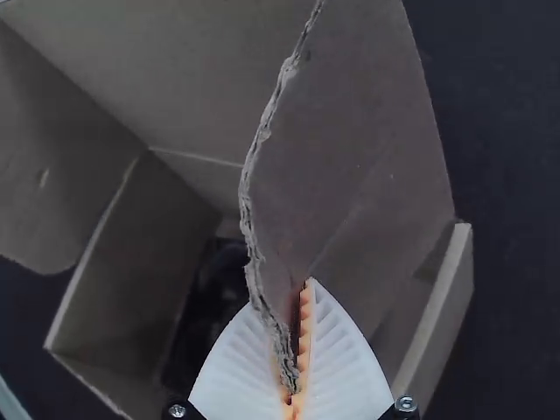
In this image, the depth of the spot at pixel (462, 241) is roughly 16.5cm.
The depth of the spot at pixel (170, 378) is 26.0cm.
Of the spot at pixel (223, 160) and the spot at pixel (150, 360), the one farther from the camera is the spot at pixel (150, 360).
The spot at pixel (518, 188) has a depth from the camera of 24.8cm.
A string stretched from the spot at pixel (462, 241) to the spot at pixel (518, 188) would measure 11.1cm.
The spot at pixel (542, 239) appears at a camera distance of 23.1cm.
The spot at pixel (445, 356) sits 21.8cm from the camera.
